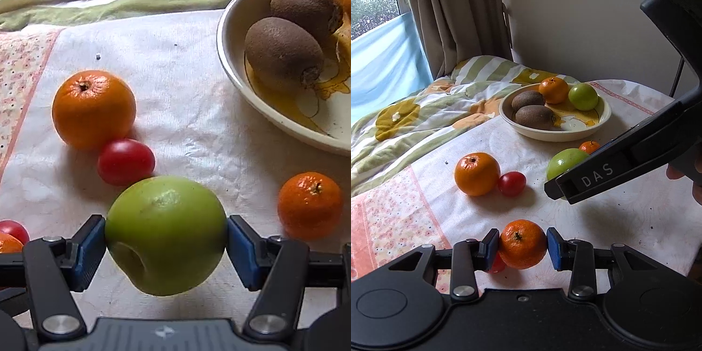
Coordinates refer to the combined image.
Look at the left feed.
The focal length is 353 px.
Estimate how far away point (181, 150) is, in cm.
23.0
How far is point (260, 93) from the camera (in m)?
0.229
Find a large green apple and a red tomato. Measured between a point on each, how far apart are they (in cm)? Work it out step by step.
Large green apple: at (166, 233), depth: about 11.8 cm
Red tomato: at (126, 162), depth: about 20.8 cm
Offset across the image: about 2.9 cm
Depth offset = 20.8 - 11.8 = 9.0 cm
Total distance = sqrt(offset across the image^2 + depth offset^2) = sqrt(2.9^2 + 9.0^2) = 9.5 cm
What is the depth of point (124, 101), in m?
0.224
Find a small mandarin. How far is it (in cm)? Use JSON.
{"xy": [310, 205], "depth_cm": 16.4}
